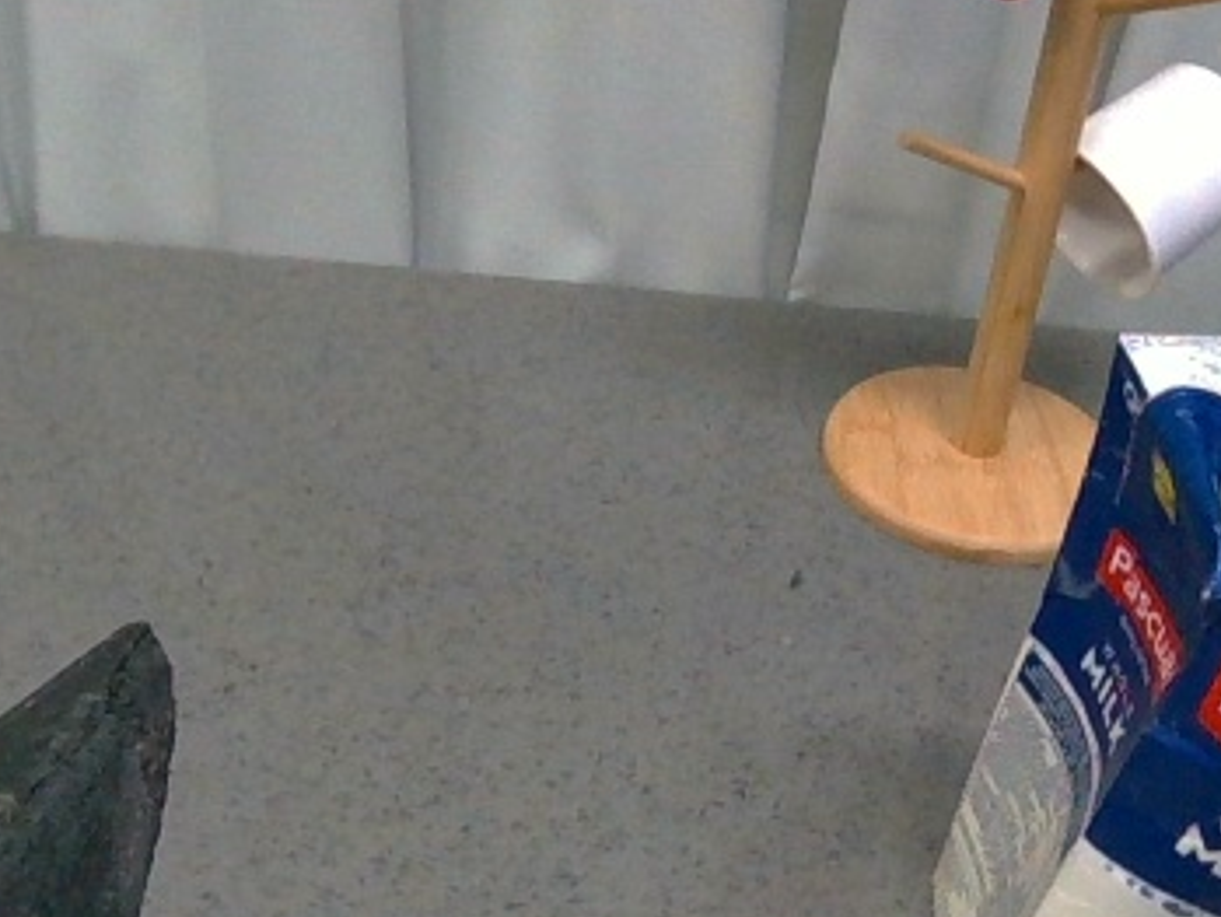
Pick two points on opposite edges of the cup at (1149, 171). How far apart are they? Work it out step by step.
Real size ≈ 6.3 cm
Endpoints: (1099, 113), (1207, 237)
Size in the image = √((1207 − 1099)² + (237 − 113)²) = 164 px
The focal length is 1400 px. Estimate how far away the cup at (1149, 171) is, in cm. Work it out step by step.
Distance = focal length × real size / size in the image = 1400 × 6.3 / 164 = 53.8 cm
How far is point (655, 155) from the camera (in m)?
0.69
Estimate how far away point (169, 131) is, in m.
0.70
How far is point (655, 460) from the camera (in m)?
0.60
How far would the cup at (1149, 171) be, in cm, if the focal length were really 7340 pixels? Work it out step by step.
Distance = focal length × real size / size in the image = 7340 × 6.3 / 164 = 282.0 cm
